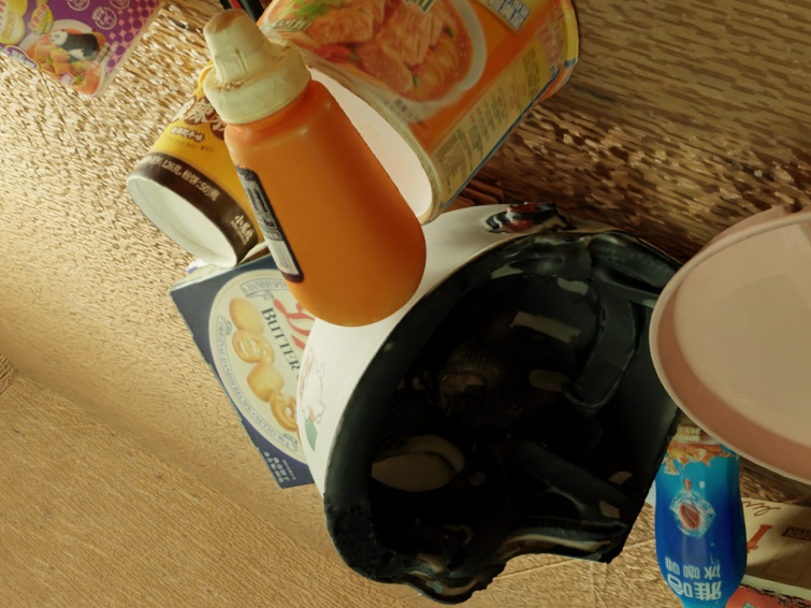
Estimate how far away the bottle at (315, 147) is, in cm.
41.9
